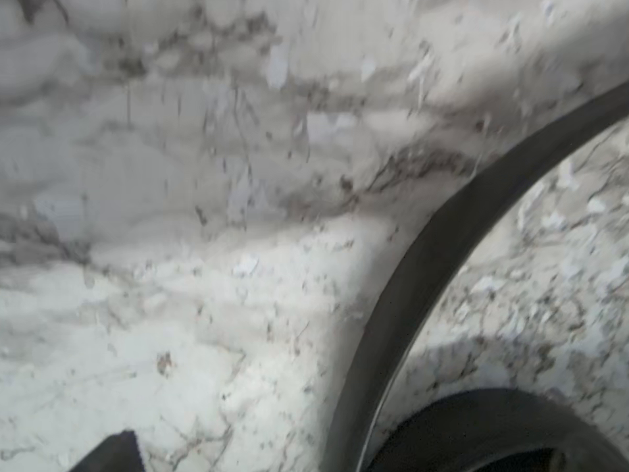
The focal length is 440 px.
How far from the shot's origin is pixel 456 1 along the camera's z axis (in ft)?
0.488

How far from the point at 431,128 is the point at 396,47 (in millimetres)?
30

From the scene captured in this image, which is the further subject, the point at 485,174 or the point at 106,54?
the point at 485,174

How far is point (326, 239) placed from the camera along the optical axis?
0.528 feet

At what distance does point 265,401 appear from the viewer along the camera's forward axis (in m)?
0.171

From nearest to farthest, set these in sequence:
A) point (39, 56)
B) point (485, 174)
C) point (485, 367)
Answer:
point (39, 56) < point (485, 174) < point (485, 367)

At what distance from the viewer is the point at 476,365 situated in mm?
179

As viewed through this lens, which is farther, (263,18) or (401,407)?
(401,407)

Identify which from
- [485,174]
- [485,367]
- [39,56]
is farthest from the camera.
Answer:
[485,367]

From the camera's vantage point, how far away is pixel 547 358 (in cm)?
18.3

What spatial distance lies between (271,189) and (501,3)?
0.341 ft

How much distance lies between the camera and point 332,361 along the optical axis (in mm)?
171

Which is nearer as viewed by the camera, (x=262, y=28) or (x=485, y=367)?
(x=262, y=28)

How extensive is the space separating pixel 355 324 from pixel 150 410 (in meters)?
0.079

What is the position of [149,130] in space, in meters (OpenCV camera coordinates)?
(-0.054, -0.033, 0.146)

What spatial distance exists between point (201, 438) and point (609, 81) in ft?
0.657

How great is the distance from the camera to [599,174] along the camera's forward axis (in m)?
0.169

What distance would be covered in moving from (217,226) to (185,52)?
0.179 feet

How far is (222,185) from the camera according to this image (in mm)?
153

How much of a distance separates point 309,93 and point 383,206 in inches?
1.83

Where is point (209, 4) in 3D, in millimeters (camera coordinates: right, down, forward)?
(-34, -70, 140)

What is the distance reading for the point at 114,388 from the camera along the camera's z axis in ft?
0.534

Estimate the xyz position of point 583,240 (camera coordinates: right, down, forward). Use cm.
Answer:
(10.9, 0.1, 17.4)
